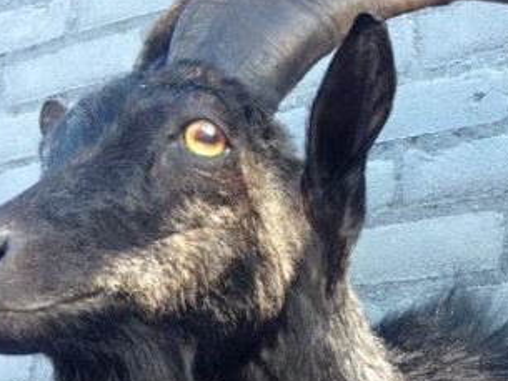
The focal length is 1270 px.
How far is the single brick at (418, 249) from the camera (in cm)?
206.1
